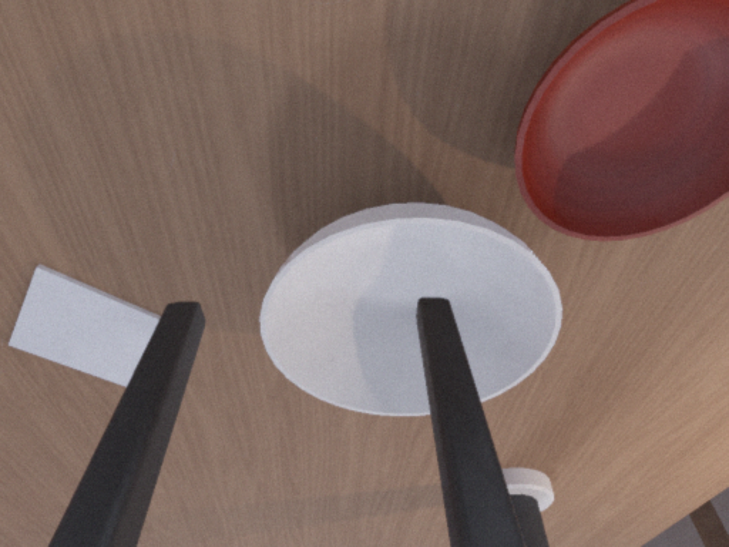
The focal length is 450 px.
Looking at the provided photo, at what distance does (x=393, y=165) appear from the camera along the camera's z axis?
0.798 feet

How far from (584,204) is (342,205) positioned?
133mm

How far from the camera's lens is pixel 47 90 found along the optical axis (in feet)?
0.72

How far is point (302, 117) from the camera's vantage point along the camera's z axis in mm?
226

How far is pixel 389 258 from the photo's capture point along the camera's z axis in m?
0.28

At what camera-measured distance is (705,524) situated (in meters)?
1.95

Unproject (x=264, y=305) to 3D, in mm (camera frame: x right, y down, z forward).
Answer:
(-54, 17, 239)

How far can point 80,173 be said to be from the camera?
9.80 inches

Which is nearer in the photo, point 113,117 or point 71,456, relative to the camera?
point 113,117

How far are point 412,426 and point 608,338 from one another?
0.19 m

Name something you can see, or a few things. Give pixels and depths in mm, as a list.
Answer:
- bowl [631, 123]: 221 mm
- tile [81, 326]: 332 mm

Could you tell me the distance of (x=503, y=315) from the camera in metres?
0.29

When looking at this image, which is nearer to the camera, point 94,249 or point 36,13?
point 36,13

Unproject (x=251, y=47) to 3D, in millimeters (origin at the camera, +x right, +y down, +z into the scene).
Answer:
(-52, -103, 204)

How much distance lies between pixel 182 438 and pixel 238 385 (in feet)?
0.40

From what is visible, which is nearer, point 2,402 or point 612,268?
point 612,268

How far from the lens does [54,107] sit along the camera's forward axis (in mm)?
224

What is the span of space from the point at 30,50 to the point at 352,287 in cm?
20.6
